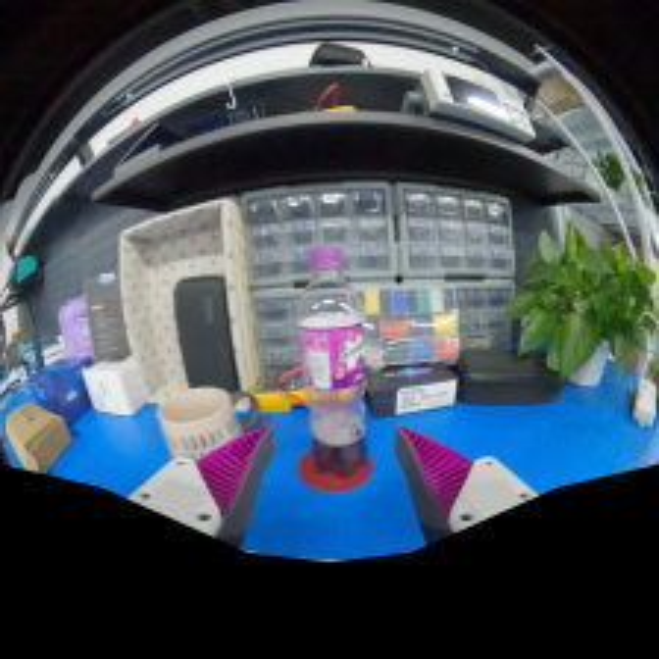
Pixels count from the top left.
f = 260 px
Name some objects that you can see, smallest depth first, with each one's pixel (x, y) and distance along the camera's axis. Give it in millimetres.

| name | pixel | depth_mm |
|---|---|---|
| plastic bottle | [330, 316] | 207 |
| beige mug | [195, 422] | 220 |
| red round coaster | [330, 481] | 248 |
| black rectangular case | [483, 375] | 339 |
| black box | [398, 389] | 359 |
| black rectangular case | [201, 313] | 373 |
| white box | [204, 239] | 419 |
| colorful component organizer box | [404, 325] | 419 |
| clear plastic drawer cabinet | [280, 225] | 429 |
| clear plastic drawer cabinet | [442, 230] | 432 |

